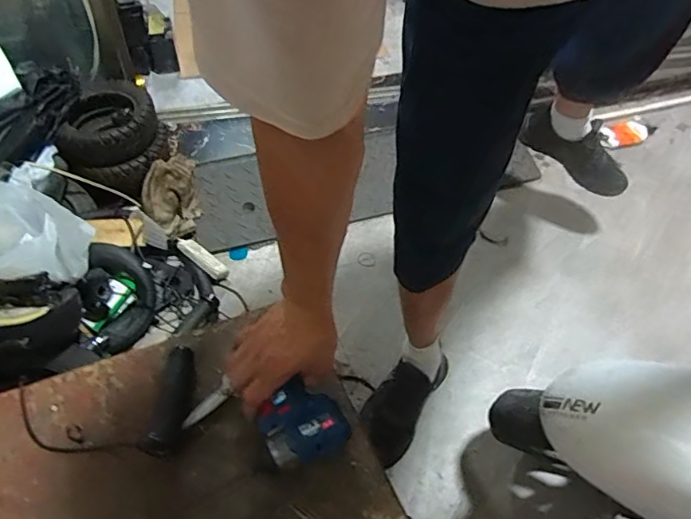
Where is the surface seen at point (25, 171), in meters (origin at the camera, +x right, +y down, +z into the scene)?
(-0.718, -0.197, 1.094)

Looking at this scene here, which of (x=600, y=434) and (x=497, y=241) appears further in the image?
(x=497, y=241)

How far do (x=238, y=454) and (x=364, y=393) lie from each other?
50.0cm

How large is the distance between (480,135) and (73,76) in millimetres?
1079

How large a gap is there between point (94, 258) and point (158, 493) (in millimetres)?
638

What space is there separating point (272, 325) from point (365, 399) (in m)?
0.536

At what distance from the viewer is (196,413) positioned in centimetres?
62.0

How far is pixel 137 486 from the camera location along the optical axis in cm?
56.2

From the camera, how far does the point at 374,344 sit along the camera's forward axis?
1123 mm

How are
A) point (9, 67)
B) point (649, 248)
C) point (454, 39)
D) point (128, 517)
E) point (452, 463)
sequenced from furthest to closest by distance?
point (649, 248)
point (9, 67)
point (452, 463)
point (454, 39)
point (128, 517)

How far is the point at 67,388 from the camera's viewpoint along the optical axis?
2.085 ft

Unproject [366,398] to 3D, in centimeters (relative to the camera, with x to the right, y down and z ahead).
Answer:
(4.1, 28.7, 105.9)

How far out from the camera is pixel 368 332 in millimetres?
1140

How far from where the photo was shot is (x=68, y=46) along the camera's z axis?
49.47 inches

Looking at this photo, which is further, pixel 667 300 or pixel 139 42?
pixel 139 42

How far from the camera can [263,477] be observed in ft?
1.925

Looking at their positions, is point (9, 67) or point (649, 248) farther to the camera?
point (649, 248)

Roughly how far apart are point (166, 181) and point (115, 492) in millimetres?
841

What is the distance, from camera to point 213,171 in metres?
1.307

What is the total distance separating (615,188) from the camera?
4.101 ft

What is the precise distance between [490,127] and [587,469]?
43.1 centimetres

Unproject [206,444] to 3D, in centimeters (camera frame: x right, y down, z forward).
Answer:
(-16.7, 22.2, 60.0)

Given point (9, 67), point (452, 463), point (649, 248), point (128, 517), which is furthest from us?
point (649, 248)
